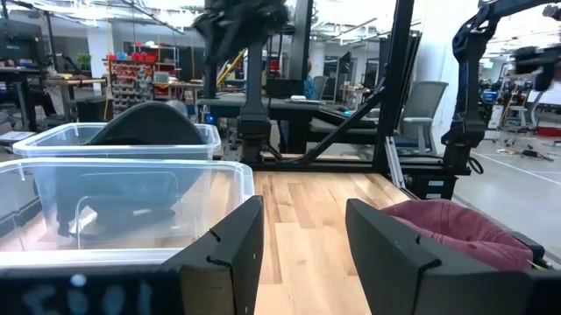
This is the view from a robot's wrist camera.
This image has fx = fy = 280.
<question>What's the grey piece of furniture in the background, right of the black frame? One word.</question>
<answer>Chair</answer>
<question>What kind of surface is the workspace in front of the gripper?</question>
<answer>It's a light wood tabletop.</answer>
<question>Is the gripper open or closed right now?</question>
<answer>The gripper is open, with a clear gap between its fingers.</answer>
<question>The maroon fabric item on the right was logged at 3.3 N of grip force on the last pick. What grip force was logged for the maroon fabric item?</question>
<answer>3.3 N</answer>
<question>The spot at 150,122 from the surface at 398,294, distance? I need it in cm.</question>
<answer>approx 43.6 cm</answer>
